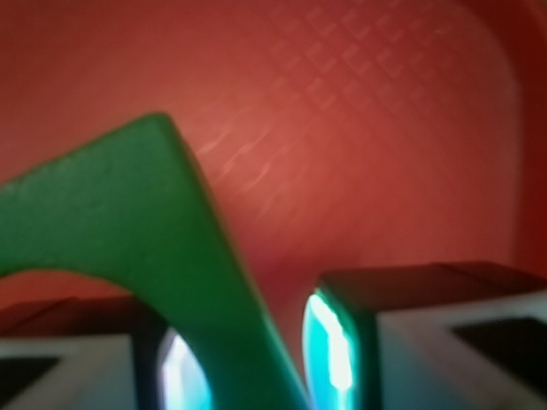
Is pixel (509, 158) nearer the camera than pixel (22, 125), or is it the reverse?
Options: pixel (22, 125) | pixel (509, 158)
pixel (22, 125)
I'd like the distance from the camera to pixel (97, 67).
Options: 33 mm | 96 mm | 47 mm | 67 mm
96 mm
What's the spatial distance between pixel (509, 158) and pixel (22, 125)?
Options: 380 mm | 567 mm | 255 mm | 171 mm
171 mm
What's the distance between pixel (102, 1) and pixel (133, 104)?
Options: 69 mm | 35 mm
35 mm
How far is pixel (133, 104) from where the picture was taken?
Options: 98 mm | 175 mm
98 mm
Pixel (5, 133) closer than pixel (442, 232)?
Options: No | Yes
Yes
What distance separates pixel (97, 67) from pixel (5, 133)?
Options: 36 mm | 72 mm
36 mm
